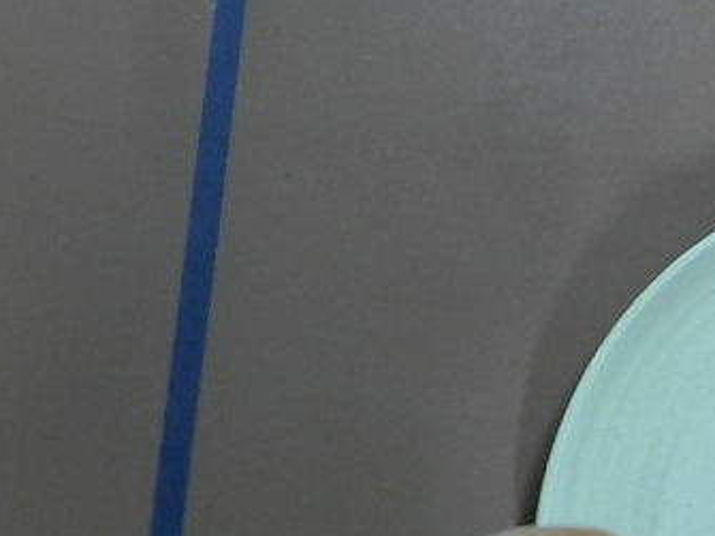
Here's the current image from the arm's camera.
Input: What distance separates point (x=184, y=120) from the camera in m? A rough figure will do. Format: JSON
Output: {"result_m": 0.33}
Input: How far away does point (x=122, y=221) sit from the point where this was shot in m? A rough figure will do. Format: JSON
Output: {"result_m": 0.33}
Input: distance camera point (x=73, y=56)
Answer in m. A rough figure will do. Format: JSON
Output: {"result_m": 0.33}
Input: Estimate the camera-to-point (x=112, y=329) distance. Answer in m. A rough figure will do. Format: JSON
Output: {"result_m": 0.33}
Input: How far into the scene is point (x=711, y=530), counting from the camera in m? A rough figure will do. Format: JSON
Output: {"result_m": 0.30}
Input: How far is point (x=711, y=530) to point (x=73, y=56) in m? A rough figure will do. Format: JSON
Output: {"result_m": 0.25}
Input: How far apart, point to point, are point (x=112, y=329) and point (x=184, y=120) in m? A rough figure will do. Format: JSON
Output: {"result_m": 0.07}
